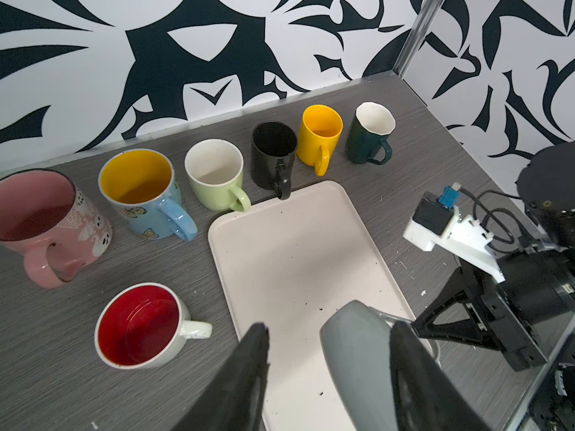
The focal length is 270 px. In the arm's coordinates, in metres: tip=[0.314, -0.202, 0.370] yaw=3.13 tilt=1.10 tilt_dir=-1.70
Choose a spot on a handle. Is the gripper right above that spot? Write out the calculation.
Handle: at (185, 230)
Where the gripper would land: (267, 377)
Gap right in the picture ≈ -0.135 m
Gap up in the picture ≈ 0.156 m
Picture right, in the arm's axes = (cos(yaw), sin(yaw)) = (cos(3.13), sin(3.13)) = (-1.000, 0.012)
Picture up, in the arm's axes = (-sin(yaw), cos(yaw)) = (-0.012, -1.000)
Move = gap right · picture right + gap up · picture up = -0.135 · (-1.000, 0.012) + 0.156 · (-0.012, -1.000) = (0.133, -0.158) m
Goal = tip + move = (0.314, -0.202) + (0.133, -0.158) = (0.447, -0.360) m
Length of the move = √(0.133² + (-0.158)²) = 0.207 m
Lined up (within 0.02 m)? 0.207 ≥ 0.02, so no
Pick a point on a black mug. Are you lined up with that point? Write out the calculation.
Black mug: at (275, 142)
Where the gripper would land: (267, 377)
Gap right in the picture ≈ -0.029 m (measured parallel to the ground, though from here the point appears right of the landing spot)
Gap up in the picture ≈ 0.348 m
Picture right, in the arm's axes = (cos(yaw), sin(yaw)) = (cos(3.13), sin(3.13)) = (-1.000, 0.012)
Picture up, in the arm's axes = (-sin(yaw), cos(yaw)) = (-0.012, -1.000)
Move = gap right · picture right + gap up · picture up = -0.029 · (-1.000, 0.012) + 0.348 · (-0.012, -1.000) = (0.025, -0.348) m
Goal = tip + move = (0.314, -0.202) + (0.025, -0.348) = (0.339, -0.550) m
Length of the move = √(0.025² + (-0.348)²) = 0.349 m
Lined up (within 0.02 m)? 0.349 ≥ 0.02, so no
